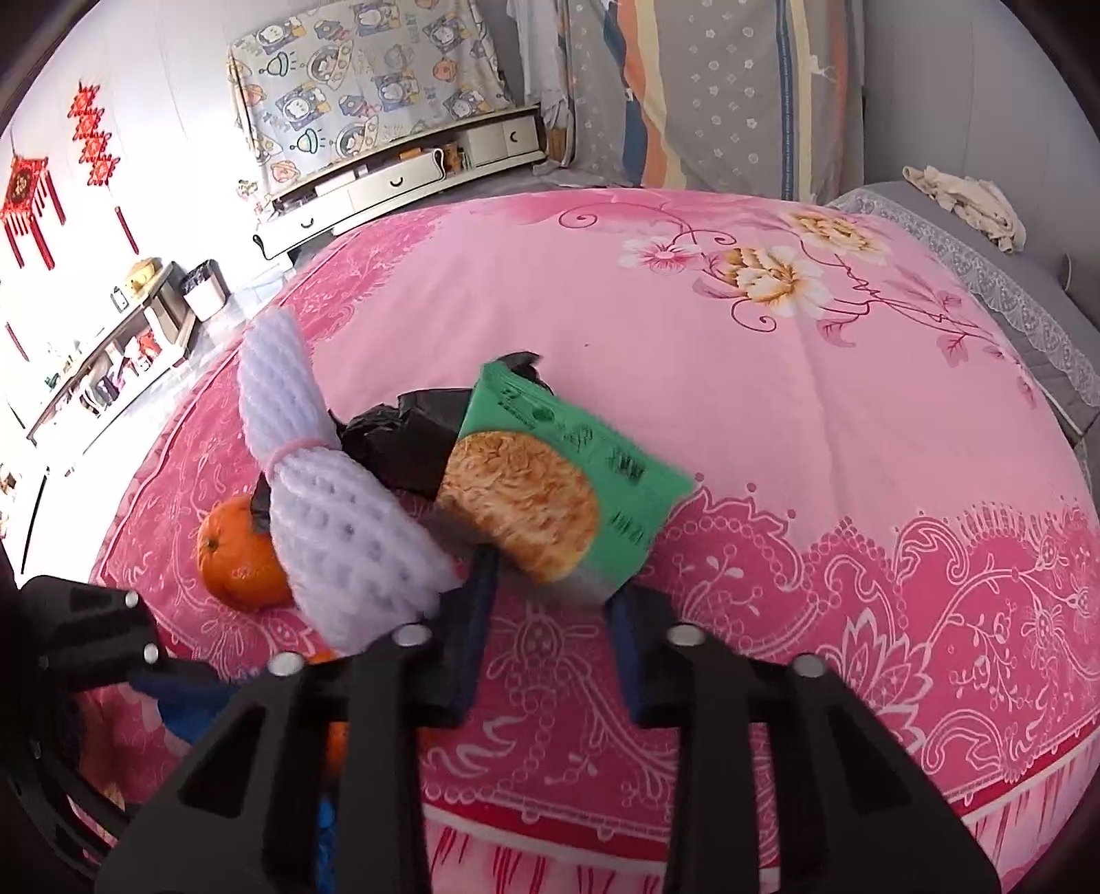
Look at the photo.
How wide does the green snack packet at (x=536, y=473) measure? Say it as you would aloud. four centimetres
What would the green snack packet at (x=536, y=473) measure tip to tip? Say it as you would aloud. six centimetres
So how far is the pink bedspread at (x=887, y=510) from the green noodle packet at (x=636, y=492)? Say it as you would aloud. twelve centimetres
